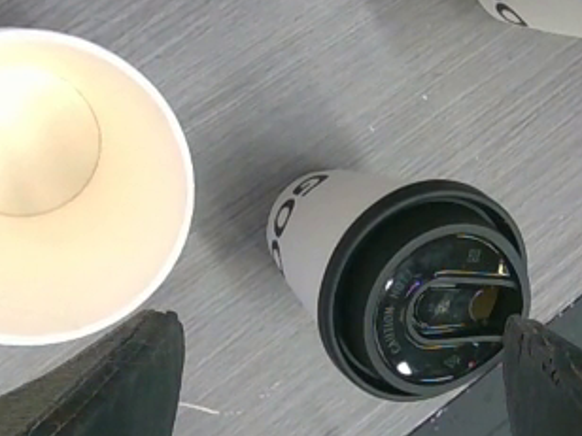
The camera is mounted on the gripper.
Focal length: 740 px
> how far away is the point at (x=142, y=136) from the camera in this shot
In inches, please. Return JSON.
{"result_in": 9.9}
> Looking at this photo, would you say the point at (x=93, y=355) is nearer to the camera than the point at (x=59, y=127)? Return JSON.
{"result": true}
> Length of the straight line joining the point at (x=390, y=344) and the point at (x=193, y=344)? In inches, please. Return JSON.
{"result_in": 5.4}
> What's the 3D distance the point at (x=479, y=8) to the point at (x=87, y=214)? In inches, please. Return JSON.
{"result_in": 9.0}
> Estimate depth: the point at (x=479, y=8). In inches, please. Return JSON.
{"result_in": 15.4}
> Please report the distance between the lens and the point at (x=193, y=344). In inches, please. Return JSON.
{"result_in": 14.8}
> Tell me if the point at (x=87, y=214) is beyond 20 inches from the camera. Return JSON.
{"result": false}
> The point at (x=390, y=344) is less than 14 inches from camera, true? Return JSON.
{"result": true}
